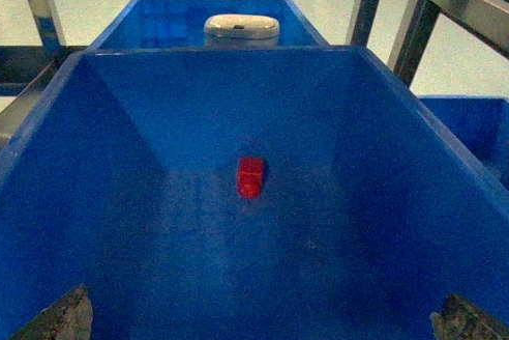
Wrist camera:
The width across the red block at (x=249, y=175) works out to 3.5 centimeters.
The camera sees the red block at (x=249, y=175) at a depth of 53.9 centimeters.
